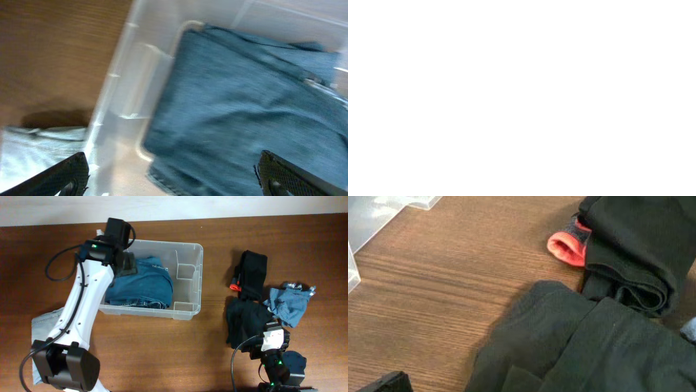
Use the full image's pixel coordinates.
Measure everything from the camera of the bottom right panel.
larger camera distance the crumpled black garment located at (601, 373) or point (517, 223)	point (517, 223)
farther from lens, point (359, 284) or point (447, 351)	point (359, 284)
point (625, 338) z distance from camera (m)	0.229
